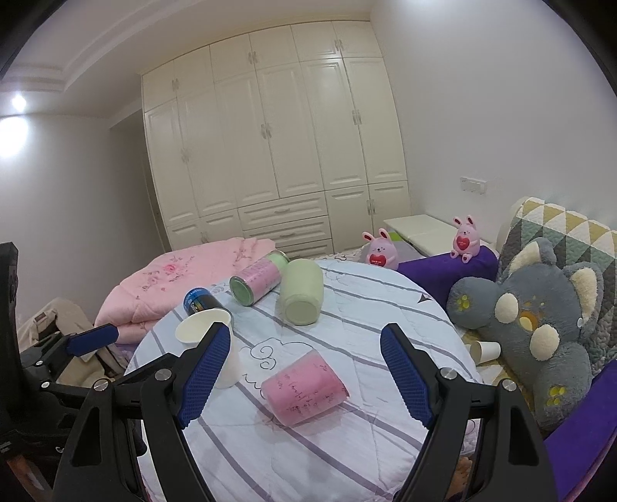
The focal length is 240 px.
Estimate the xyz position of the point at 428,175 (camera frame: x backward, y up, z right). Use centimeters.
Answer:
(-156.7, 69.5, 96.7)

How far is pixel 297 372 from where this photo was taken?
209mm

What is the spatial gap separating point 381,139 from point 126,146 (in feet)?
11.00

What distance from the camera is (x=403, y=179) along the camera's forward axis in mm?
1965

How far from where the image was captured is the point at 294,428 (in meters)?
0.20

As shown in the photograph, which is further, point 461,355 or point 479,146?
point 479,146

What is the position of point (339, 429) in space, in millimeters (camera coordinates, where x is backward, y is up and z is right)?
(-191, -161, 35)

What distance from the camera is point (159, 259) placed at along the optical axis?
4.724 feet

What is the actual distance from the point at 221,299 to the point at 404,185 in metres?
2.03

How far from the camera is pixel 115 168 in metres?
2.25

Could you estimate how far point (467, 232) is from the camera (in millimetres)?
706

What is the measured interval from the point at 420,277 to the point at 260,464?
2.406 ft

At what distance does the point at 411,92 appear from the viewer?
135.0 centimetres

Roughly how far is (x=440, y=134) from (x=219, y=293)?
161.4 cm

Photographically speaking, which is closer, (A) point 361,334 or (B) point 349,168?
(A) point 361,334

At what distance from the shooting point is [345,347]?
306mm

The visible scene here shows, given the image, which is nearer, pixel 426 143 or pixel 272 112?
pixel 426 143
